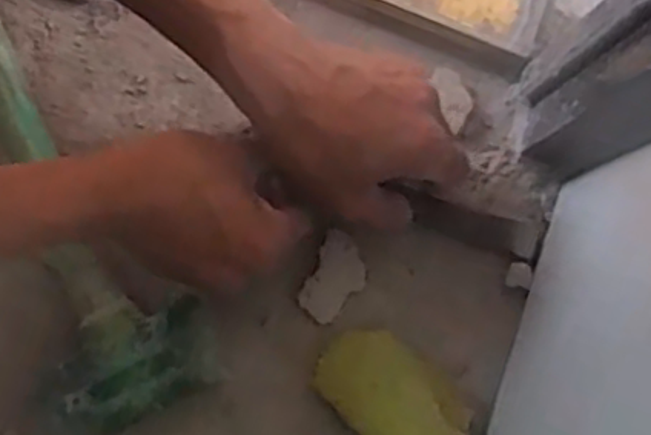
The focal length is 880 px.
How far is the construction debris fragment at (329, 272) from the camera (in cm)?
48.7
